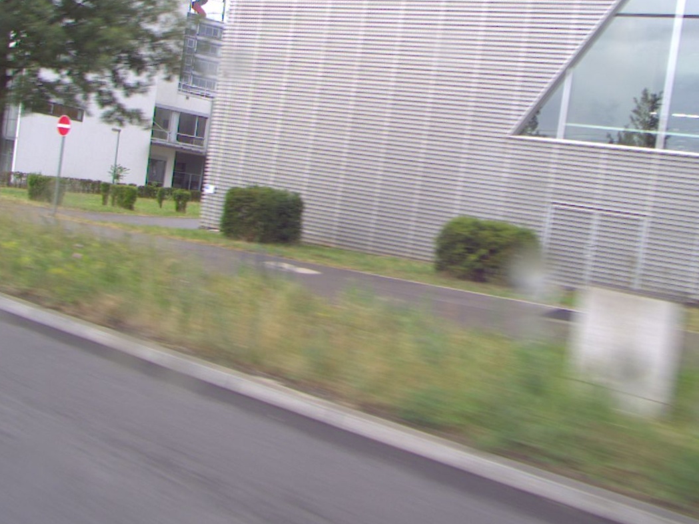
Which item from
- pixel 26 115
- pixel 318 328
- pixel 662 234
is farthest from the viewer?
pixel 662 234

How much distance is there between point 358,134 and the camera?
19.5 m

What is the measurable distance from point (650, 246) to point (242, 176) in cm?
1259

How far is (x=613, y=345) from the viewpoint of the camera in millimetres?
5409

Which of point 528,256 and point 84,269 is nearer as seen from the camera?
point 84,269

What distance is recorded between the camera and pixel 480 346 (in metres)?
6.42

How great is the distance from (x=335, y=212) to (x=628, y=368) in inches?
590

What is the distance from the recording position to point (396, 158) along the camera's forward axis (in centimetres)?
1883

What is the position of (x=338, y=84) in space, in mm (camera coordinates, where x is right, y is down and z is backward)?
(-294, -5166, -19737)

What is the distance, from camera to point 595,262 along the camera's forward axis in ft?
53.0

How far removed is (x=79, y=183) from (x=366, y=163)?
90.9 ft

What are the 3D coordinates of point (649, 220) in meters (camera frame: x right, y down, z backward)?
(7.39, -0.99, -15.51)

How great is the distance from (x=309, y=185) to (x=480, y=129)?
563cm

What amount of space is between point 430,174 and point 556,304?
7.44 metres

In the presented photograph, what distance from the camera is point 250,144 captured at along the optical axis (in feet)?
70.2

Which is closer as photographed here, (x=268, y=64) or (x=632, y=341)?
(x=632, y=341)

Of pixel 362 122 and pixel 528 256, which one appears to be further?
pixel 362 122

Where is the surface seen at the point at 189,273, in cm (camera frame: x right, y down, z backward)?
(-212, 14, -915)

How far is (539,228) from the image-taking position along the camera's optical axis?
16.8 m

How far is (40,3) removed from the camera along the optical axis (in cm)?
1022

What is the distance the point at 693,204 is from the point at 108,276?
13020 millimetres

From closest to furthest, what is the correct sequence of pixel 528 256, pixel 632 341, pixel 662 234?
1. pixel 632 341
2. pixel 528 256
3. pixel 662 234

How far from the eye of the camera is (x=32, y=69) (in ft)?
31.7
